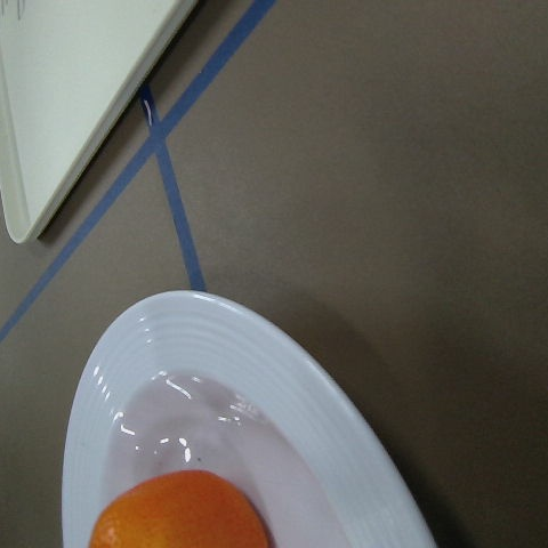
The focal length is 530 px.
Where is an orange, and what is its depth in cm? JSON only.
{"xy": [192, 508], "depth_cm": 19.2}
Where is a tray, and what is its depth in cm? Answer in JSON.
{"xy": [65, 63], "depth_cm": 35.2}
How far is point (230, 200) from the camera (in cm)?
22.7
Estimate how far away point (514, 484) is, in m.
0.139
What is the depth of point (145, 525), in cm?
18.5
